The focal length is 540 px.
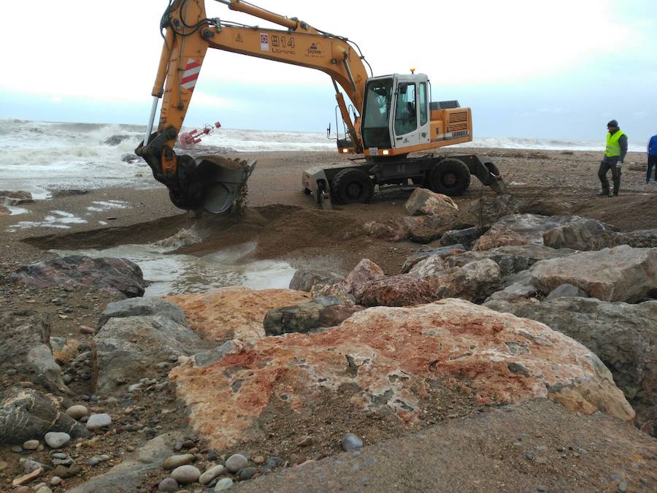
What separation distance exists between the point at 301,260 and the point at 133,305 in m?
4.14

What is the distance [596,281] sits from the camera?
4.41 metres

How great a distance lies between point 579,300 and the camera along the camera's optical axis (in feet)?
12.4

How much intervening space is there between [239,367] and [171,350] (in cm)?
71

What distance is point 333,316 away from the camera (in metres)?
3.86

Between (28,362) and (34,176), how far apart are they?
19.1 metres

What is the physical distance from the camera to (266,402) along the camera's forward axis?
2619 mm

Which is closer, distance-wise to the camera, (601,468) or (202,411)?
(601,468)

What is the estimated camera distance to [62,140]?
34125mm

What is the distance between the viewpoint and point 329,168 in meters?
11.9

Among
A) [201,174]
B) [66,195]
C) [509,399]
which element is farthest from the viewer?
[66,195]

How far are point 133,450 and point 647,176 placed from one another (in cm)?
1395

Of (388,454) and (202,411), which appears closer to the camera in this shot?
(388,454)

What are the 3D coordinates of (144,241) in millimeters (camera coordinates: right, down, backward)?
(-3225, -90, -9562)

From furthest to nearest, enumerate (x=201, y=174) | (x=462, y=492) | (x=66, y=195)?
(x=66, y=195) > (x=201, y=174) > (x=462, y=492)

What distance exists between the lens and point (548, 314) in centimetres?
364

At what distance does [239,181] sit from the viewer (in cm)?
959

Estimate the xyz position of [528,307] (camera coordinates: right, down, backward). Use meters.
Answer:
(1.40, 0.42, -3.80)

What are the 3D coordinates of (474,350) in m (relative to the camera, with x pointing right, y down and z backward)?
(0.80, 0.57, -2.97)

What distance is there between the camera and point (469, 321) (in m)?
3.28

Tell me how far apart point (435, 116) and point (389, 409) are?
10395mm

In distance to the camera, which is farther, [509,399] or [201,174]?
[201,174]

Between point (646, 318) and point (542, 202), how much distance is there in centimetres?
621
